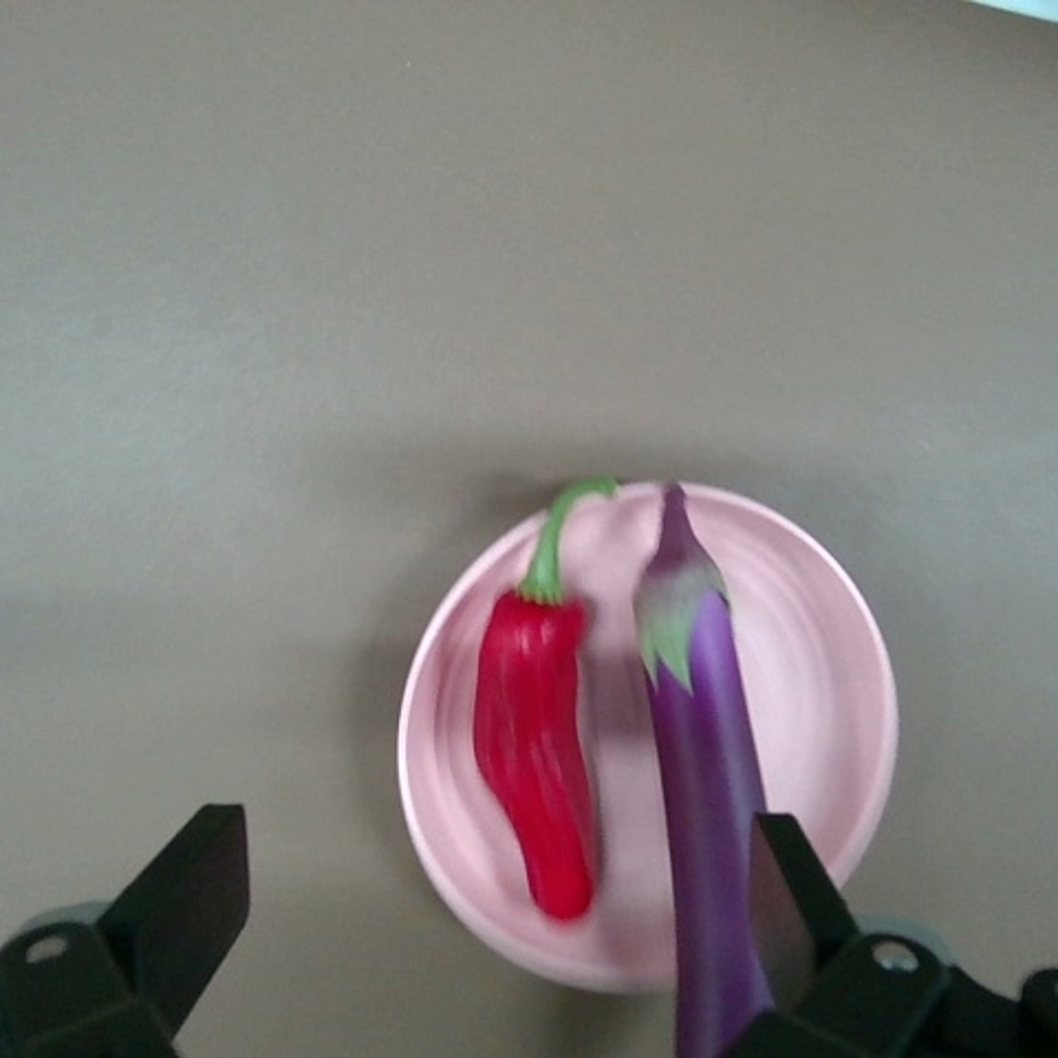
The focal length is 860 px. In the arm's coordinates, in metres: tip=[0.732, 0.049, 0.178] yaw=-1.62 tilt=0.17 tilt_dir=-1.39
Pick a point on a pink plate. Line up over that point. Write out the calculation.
Pink plate: at (818, 677)
Where the gripper would land: (455, 683)
Error right in the image ≈ 0.150 m
Error up in the image ≈ -0.007 m
Image right, in the arm's axes = (cos(yaw), sin(yaw)) = (cos(-1.62), sin(-1.62)) = (-0.049, -0.999)
Image up, in the arm's axes = (-sin(yaw), cos(yaw)) = (0.999, -0.049)
Move = error right * image right + error up * image up = 0.150 * (-0.049, -0.999) + (-0.007) * (0.999, -0.049) = (-0.014, -0.150) m
Target = tip + move = (0.732, 0.049) + (-0.014, -0.150) = (0.718, -0.101) m
Distance to move = sqrt((-0.014)^2 + (-0.150)^2) = 0.151 m
Lined up before the move (within 0.02 m)? 0.151 >= 0.02, so no
